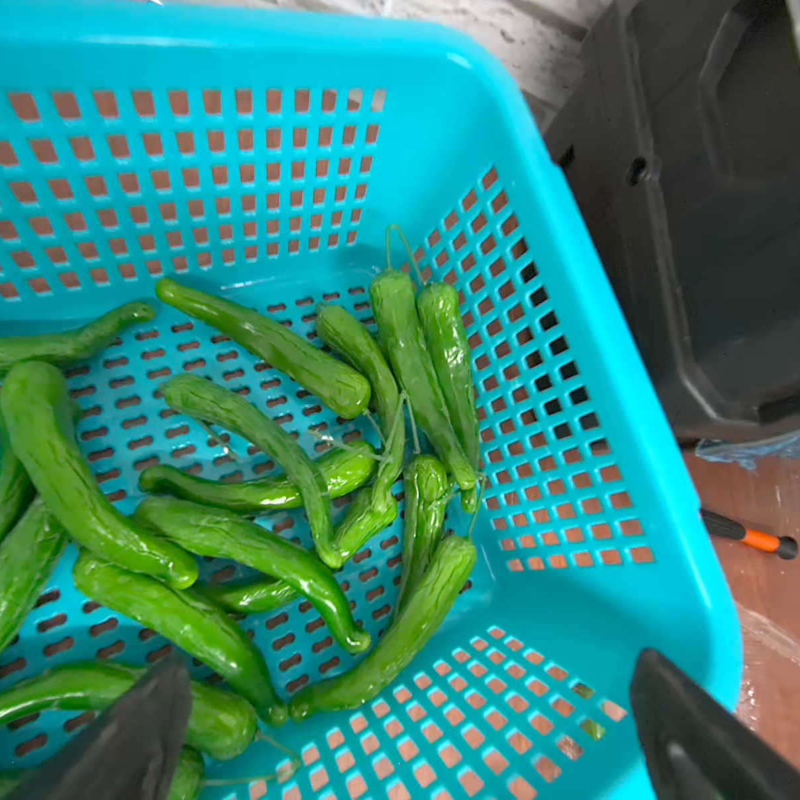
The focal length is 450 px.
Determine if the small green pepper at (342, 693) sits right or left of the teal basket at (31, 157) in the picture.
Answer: right
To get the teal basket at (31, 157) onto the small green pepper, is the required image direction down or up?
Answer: down
